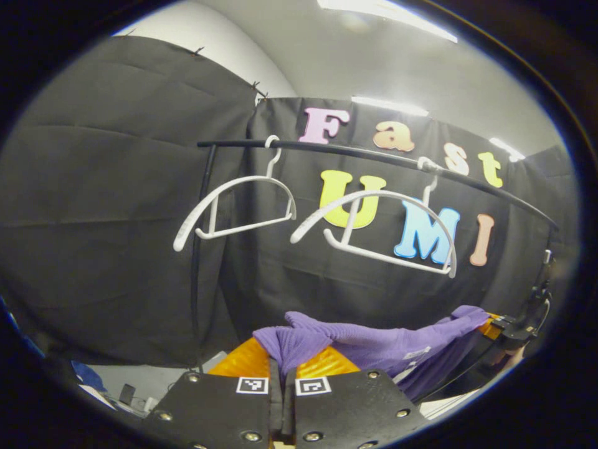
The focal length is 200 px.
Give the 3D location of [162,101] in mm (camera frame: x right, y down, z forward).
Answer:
(-599, -652, 579)

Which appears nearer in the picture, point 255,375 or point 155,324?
point 255,375

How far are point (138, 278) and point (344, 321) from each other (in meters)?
0.953

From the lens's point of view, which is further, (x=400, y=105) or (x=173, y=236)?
(x=400, y=105)

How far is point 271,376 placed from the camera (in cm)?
7.1

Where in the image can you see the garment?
(376, 343)

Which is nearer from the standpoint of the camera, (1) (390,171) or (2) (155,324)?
(2) (155,324)

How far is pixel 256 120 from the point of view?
1126mm

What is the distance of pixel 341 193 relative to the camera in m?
1.003

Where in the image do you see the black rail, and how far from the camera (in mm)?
[364, 156], 310 mm

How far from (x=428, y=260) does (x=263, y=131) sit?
1249mm

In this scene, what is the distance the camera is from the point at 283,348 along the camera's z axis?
9.5 cm

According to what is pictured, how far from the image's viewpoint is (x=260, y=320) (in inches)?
36.83

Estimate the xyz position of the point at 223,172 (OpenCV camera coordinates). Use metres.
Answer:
(-0.412, -0.330, 1.007)

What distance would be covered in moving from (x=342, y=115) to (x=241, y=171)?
753mm

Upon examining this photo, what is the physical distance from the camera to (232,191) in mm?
1065

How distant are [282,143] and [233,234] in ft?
2.646

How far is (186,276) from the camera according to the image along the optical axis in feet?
2.745

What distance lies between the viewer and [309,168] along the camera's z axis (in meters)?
1.061
